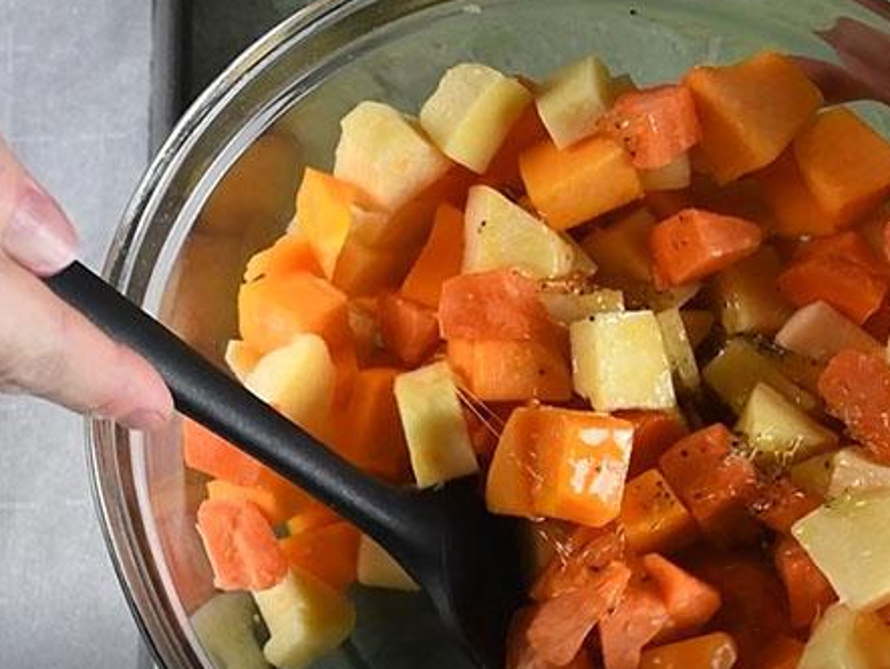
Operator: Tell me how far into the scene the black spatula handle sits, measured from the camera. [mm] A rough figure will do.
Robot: 538
